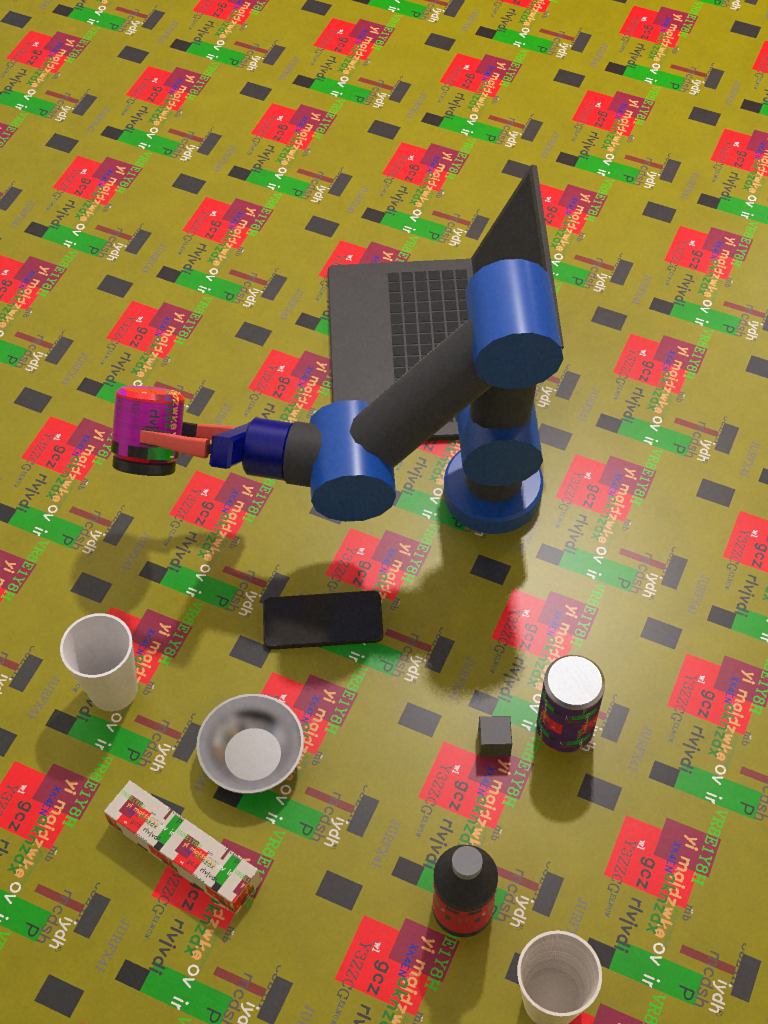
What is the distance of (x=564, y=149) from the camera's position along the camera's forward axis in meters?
2.169

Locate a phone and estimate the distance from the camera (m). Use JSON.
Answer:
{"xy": [322, 620], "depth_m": 1.729}

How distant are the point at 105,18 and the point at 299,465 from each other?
1113 millimetres

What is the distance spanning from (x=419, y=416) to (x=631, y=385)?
1.520 feet

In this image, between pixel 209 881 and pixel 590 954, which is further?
pixel 209 881

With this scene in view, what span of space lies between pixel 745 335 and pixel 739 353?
3.4cm

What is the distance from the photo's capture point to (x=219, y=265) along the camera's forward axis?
80.82 inches

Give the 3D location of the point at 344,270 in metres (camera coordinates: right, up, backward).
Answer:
(-0.056, 0.340, -2.028)

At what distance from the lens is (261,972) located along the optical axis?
1.512m

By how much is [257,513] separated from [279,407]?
0.169 meters

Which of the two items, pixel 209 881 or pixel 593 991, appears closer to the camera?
pixel 593 991

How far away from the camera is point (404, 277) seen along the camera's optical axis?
201.8 centimetres

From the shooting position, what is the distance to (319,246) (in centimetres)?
207.0

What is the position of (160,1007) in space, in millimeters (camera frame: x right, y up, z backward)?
(-232, -514, -1494)

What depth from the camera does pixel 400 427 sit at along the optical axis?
1577 millimetres

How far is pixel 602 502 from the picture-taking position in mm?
1824

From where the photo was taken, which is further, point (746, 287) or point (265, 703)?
point (746, 287)

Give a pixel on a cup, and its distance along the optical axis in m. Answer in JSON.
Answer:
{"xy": [101, 654], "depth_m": 1.675}

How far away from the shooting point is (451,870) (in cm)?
143.7
